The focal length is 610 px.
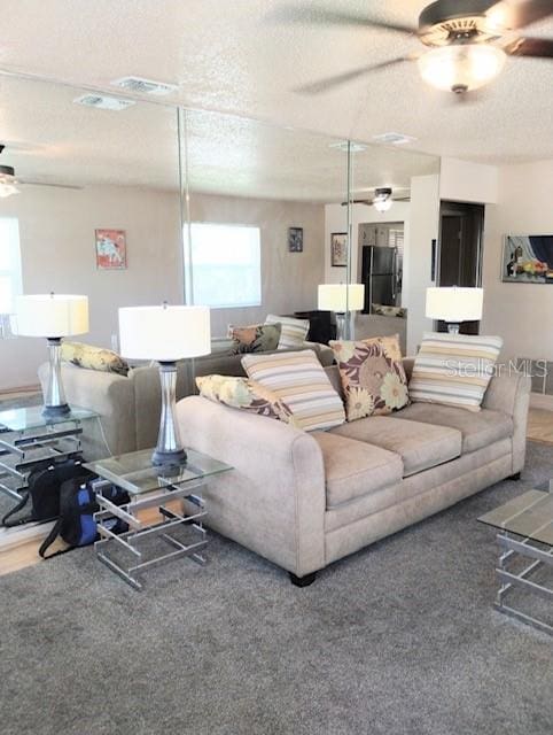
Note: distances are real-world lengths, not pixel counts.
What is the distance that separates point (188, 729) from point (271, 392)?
1652mm

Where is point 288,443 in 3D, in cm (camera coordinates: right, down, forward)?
(5, 32, 260)

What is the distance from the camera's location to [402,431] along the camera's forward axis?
3.40 metres

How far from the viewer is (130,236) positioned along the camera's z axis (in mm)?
4195

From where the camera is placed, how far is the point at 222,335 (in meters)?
4.46

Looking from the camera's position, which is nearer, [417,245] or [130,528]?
[130,528]

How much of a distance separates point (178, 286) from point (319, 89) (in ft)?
5.33

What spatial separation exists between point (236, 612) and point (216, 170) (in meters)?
3.30

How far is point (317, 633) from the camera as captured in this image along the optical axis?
2.34m

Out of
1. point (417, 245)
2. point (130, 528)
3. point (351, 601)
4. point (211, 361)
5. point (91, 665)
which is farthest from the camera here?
point (417, 245)

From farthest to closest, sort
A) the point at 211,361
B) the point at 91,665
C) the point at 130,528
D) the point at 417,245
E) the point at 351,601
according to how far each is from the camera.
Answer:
the point at 417,245 > the point at 211,361 > the point at 130,528 > the point at 351,601 > the point at 91,665

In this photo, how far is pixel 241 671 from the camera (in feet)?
6.98

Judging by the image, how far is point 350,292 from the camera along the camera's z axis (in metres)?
5.52

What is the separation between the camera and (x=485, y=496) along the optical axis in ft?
12.2

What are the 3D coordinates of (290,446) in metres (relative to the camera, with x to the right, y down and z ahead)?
(0.06, 0.33, 2.59)

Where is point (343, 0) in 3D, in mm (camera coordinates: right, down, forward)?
(248, -1355, 2270)

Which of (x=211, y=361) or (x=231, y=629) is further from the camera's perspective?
(x=211, y=361)

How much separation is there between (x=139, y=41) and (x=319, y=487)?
2.08 m

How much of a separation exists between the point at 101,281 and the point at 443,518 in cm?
261

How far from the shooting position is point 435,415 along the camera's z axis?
12.4 ft

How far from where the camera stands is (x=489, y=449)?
3.68 meters

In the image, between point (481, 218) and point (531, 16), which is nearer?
point (531, 16)

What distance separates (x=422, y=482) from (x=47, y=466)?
2.09 metres
